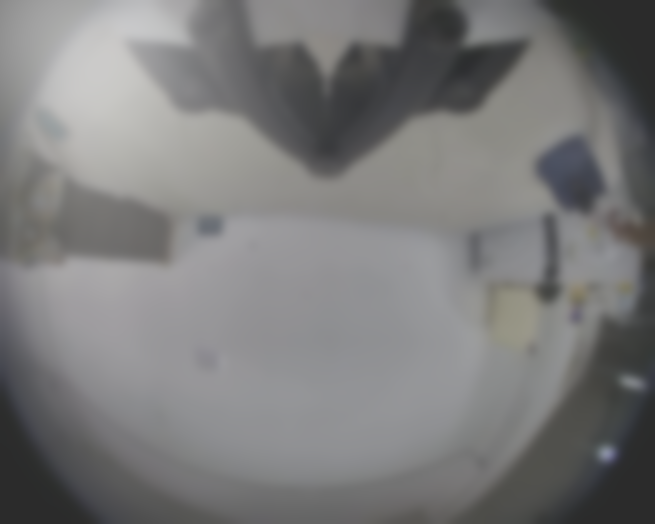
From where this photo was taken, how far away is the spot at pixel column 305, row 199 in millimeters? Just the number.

794

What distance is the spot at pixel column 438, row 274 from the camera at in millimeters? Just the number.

1238

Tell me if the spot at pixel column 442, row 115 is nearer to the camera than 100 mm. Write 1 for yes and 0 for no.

0

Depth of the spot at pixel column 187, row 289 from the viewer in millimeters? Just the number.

1055

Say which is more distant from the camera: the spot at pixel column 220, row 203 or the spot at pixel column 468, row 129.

spot at pixel column 220, row 203

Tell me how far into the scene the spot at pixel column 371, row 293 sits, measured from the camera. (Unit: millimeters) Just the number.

1180

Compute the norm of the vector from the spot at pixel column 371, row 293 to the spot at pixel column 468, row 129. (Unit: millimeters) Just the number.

1026

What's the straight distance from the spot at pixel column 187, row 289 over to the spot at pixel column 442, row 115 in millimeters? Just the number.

1465

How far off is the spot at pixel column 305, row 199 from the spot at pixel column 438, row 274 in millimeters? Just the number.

1051

